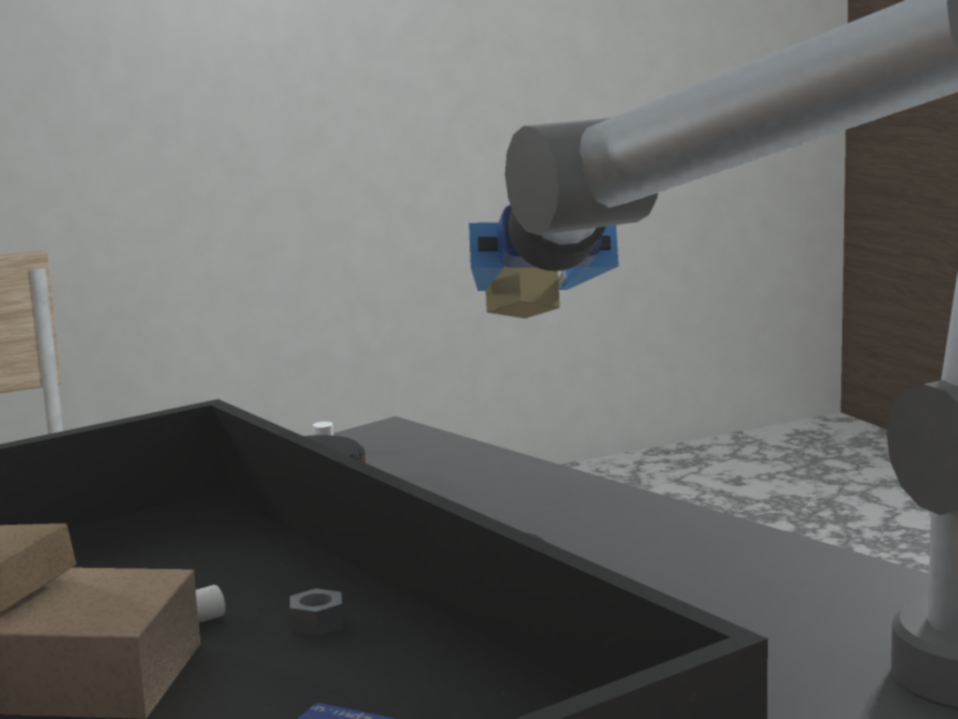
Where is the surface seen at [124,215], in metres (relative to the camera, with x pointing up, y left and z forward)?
(0.331, 0.816, 3.580)

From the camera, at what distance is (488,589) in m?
0.936

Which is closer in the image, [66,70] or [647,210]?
[647,210]

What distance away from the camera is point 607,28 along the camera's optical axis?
13.141 ft

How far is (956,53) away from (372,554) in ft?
1.642

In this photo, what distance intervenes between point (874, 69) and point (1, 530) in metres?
0.569

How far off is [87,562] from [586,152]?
0.456 meters

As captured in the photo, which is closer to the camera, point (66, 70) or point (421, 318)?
point (66, 70)

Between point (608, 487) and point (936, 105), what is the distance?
3108 millimetres

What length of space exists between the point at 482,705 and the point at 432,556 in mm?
143

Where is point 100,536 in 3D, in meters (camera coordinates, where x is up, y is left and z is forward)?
(-0.131, 0.280, 1.148)

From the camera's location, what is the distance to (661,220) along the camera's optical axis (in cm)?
419.3

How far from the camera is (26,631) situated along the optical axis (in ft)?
2.823

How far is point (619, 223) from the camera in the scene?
102.8 cm

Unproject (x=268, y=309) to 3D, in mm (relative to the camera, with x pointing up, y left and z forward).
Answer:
(122, 513, 3773)

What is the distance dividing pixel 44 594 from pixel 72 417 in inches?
110.28

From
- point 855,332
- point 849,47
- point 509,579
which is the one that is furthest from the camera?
point 855,332

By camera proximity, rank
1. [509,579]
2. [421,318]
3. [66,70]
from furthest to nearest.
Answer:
[421,318]
[66,70]
[509,579]

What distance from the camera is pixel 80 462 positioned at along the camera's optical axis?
1165 mm

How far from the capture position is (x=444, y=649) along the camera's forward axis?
0.934 m

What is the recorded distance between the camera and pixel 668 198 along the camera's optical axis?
4188mm

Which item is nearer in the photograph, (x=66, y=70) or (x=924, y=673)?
(x=924, y=673)

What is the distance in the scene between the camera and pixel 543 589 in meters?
0.889
